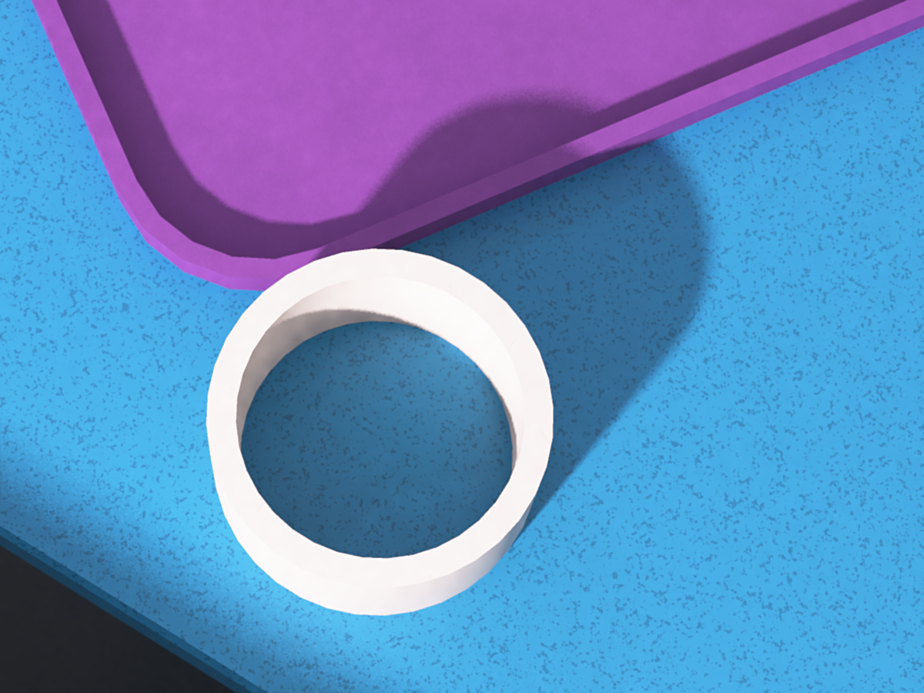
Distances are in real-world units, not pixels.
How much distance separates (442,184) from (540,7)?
0.200 ft

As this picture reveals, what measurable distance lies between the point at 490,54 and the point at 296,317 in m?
0.106

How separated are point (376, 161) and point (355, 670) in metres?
0.145

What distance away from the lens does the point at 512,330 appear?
785 millimetres

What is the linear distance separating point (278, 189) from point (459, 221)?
0.052m

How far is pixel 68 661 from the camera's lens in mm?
1532

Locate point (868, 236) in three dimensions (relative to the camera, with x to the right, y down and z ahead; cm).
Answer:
(11.6, -3.2, 84.6)

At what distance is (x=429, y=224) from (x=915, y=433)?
0.489 feet

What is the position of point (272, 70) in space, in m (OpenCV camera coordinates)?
(-0.054, -0.079, 0.846)

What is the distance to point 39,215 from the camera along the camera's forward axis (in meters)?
0.836

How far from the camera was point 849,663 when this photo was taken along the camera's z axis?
81.6cm

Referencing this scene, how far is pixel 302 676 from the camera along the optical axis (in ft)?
2.652

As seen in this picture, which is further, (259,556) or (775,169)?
(775,169)

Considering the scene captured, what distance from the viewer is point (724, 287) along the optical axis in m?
0.840

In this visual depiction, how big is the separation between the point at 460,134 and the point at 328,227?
0.154 ft

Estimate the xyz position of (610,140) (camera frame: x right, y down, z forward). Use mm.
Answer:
(42, -58, 835)

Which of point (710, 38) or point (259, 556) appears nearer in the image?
point (259, 556)

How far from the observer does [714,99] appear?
83.9 centimetres

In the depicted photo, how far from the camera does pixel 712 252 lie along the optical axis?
0.843 metres

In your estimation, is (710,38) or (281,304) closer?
(281,304)

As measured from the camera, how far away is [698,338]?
2.744 ft
